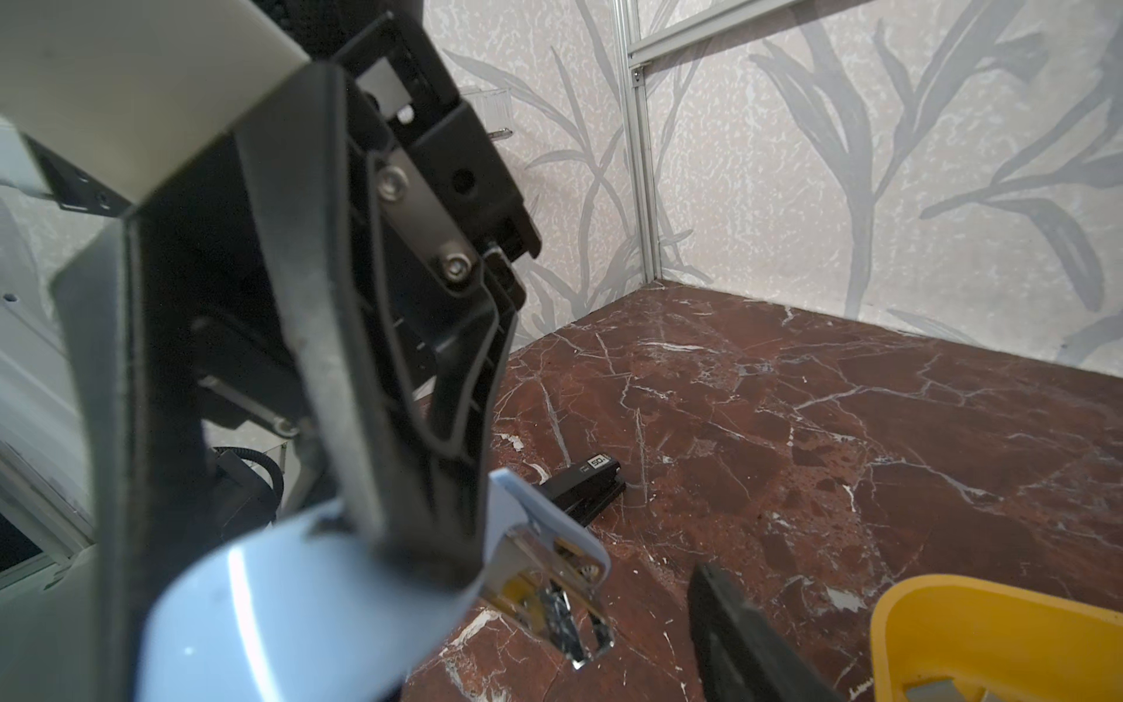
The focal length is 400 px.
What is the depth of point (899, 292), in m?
0.526
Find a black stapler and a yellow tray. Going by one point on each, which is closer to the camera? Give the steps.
Black stapler: pixel (586, 487), depth: about 36.7 cm
Yellow tray: pixel (973, 613), depth: about 21.1 cm
Compare the depths: 21.1 < 36.7
Answer: yellow tray
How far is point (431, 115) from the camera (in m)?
0.095
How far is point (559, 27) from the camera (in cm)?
66.9
